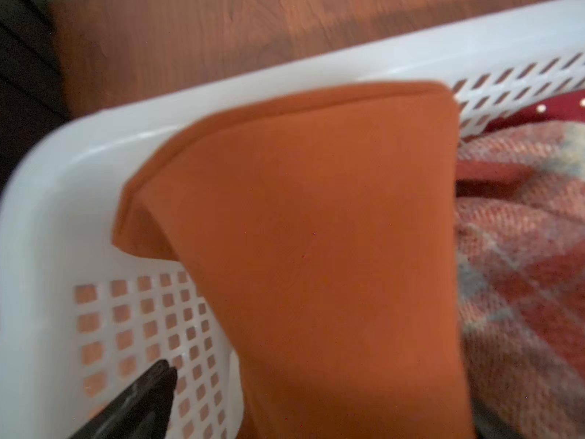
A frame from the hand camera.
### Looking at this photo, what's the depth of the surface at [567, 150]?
4.4 inches

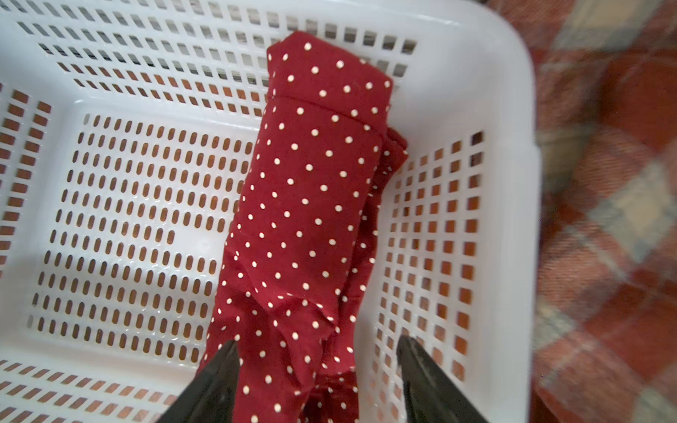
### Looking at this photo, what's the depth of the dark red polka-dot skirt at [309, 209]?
5.8 inches

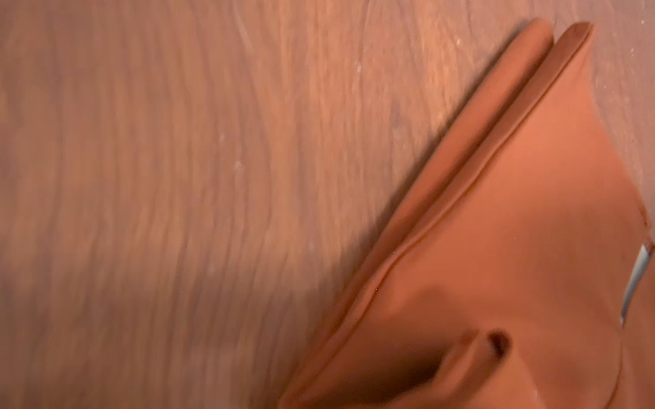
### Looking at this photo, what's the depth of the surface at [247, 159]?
4.5 inches

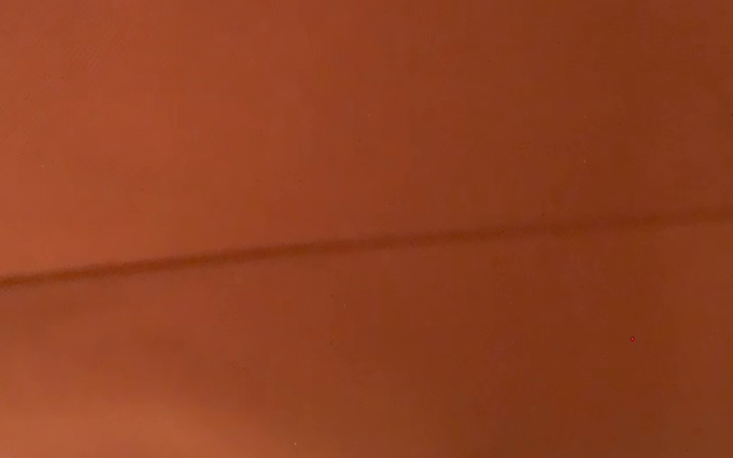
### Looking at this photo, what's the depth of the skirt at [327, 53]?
3.1 inches

